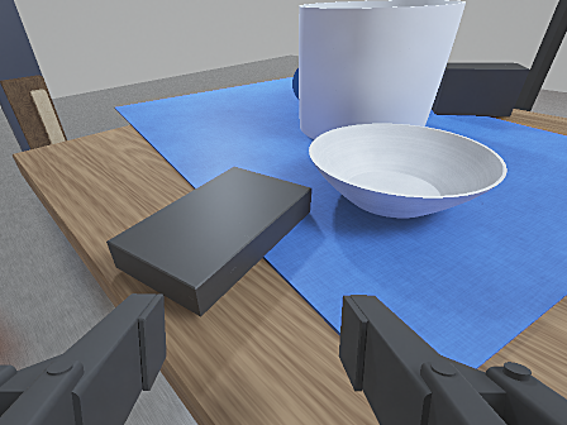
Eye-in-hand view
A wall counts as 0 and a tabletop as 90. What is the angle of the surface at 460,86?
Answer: Around 0 deg.
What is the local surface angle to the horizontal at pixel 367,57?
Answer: Around 88 deg.
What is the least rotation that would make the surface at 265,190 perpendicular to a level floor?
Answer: Around 90 deg.
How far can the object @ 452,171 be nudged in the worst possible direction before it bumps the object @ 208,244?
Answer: Around 13mm.
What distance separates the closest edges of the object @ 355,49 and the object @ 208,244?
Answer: Around 142mm.
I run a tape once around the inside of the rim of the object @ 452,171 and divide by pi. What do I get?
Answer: Around 142mm.
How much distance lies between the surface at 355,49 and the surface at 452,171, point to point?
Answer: Around 146mm.
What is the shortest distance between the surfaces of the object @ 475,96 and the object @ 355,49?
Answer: Around 40mm.
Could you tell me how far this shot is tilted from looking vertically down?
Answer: Around 58 deg.
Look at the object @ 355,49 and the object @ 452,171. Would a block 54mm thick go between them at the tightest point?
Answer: No.
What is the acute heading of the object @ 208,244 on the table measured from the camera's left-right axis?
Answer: Around 59 deg.
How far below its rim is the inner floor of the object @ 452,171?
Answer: Around 35mm.
